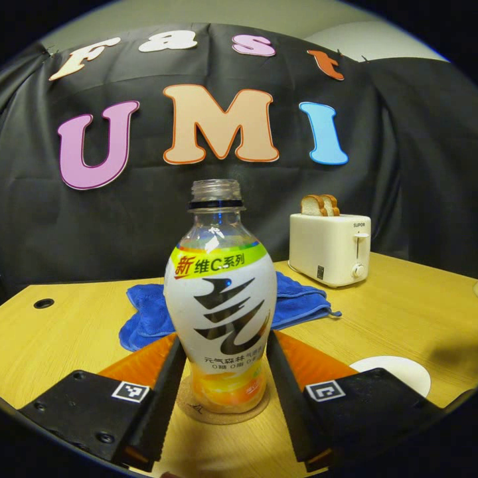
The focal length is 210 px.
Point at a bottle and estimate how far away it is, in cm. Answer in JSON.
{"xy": [220, 283], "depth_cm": 9.0}
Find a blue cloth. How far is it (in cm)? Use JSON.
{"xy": [303, 306], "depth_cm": 26.5}
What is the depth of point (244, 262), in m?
0.094
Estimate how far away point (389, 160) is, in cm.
69.0
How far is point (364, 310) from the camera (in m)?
0.272
